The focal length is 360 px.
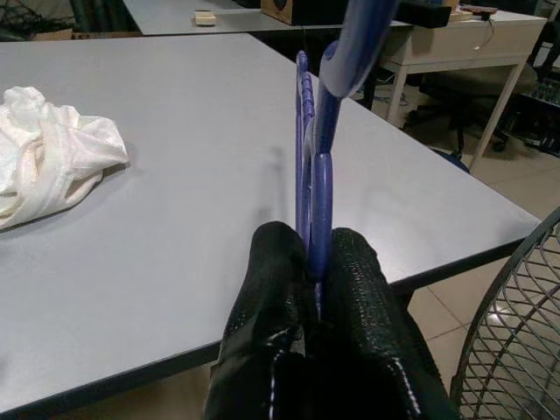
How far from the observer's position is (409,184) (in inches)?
12.16

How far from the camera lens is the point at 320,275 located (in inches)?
2.96

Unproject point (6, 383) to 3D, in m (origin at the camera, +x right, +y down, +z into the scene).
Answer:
(-0.121, 0.077, 0.154)

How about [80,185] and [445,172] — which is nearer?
[80,185]

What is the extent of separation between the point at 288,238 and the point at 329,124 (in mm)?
28

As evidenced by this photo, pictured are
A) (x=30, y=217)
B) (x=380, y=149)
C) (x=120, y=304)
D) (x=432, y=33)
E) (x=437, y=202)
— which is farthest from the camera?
(x=432, y=33)

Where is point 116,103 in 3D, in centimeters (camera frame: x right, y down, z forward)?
(-19.6, -12.5, 41.4)

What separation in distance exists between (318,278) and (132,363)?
13.2 cm

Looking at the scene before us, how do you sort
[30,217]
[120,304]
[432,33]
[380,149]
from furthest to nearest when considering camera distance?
[432,33] > [380,149] > [30,217] > [120,304]

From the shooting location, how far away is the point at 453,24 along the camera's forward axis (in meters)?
1.01

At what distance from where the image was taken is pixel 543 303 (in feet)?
0.62

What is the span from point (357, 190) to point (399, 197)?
35mm

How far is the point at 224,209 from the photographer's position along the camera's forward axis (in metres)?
0.26

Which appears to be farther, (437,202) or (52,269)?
(437,202)

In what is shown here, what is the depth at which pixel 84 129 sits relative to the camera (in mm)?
304

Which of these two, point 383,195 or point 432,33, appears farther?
point 432,33

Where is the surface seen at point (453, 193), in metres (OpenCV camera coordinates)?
(0.147, -0.013, 0.300)

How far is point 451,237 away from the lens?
0.829 feet

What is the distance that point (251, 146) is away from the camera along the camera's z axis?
0.34 m

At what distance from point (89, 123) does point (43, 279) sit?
168 mm

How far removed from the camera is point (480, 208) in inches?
11.21

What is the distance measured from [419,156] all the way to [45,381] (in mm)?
341

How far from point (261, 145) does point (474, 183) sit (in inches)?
7.92
